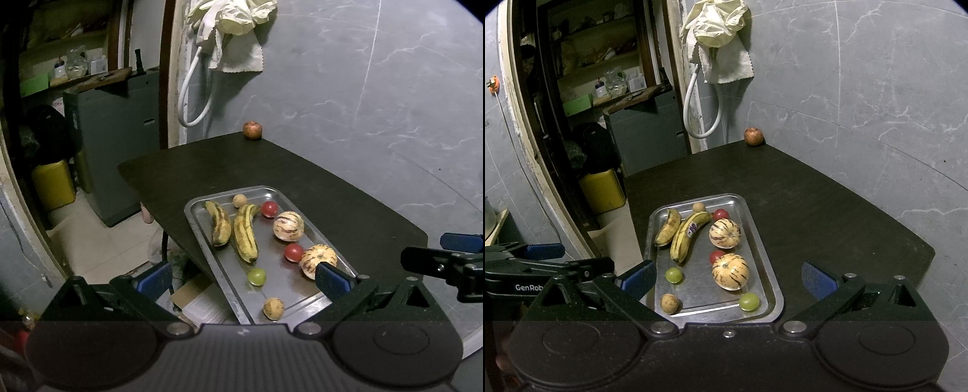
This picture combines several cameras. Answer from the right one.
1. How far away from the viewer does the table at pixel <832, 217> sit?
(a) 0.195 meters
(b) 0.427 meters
(b)
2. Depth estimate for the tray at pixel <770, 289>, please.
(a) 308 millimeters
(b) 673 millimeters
(a)
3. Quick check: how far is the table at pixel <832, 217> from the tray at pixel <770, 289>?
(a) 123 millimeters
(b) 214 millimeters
(b)
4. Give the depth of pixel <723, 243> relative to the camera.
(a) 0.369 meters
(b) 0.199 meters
(a)
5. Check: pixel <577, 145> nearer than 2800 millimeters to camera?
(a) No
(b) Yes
(b)
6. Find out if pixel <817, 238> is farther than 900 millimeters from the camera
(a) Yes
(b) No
(b)
